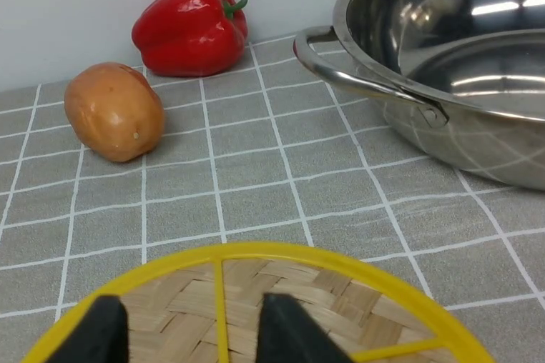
With the gripper opened to 1.2in, will the potato at (114, 108) fit between the fingers?
No.
depth of the lid at (326, 301)
Give it in inches.
11.3
